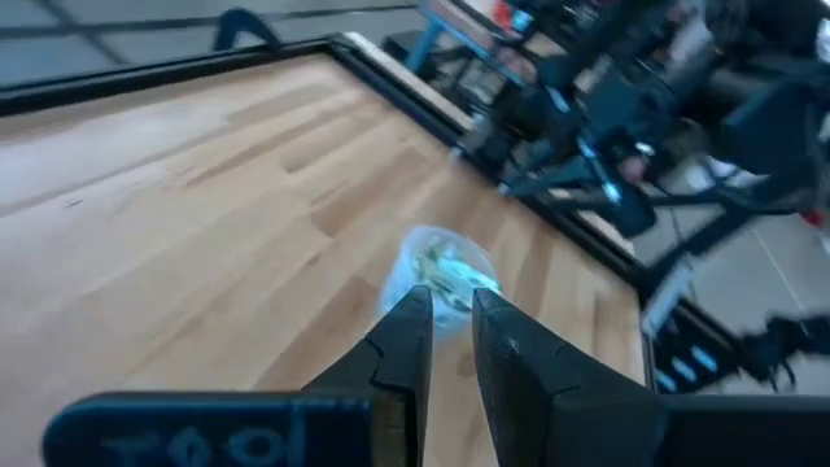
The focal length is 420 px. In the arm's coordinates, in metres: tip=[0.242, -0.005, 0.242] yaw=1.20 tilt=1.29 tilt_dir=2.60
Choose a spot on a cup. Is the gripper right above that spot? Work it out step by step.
Cup: pixel (441, 274)
Spot straight below the gripper: below the image
Offset right in the image: about 0.102 m
Offset up in the image: about 0.207 m
Image right, in the arm's axes = (cos(yaw), sin(yaw)) = (cos(1.20), sin(1.20)) = (0.362, 0.932)
Image up, in the arm's axes = (-sin(yaw), cos(yaw)) = (-0.932, 0.362)
Move = offset right * image right + offset up * image up = 0.102 * (0.362, 0.932) + 0.207 * (-0.932, 0.362) = (-0.156, 0.170) m
Target = tip + move = (0.242, -0.005) + (-0.156, 0.170) = (0.086, 0.165) m
Distance to move = sqrt((-0.156)^2 + 0.170^2) = 0.231 m
Lined up (within 0.02 m)? 0.231 >= 0.02, so no
